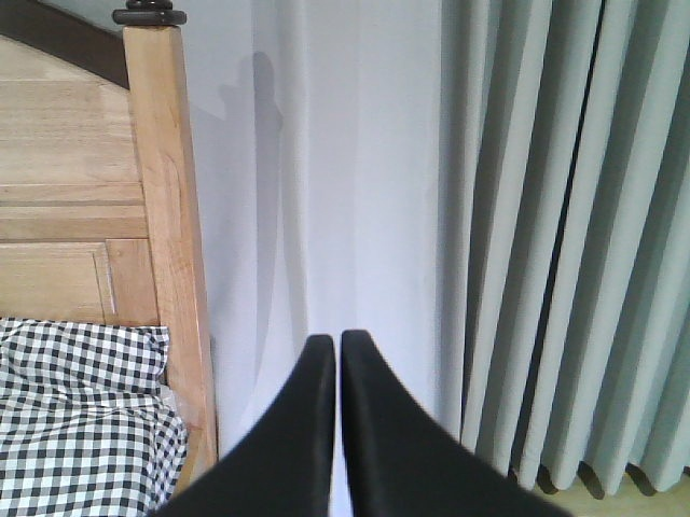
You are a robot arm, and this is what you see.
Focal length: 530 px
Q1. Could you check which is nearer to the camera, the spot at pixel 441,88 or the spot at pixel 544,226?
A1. spot at pixel 441,88

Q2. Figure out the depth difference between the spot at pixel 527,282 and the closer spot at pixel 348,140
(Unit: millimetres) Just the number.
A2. 196

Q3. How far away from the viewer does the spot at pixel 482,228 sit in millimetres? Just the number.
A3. 1033

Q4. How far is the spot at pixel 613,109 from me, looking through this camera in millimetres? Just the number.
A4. 945

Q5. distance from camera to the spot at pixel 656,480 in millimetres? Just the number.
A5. 1256

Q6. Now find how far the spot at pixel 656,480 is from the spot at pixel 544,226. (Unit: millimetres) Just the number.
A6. 732

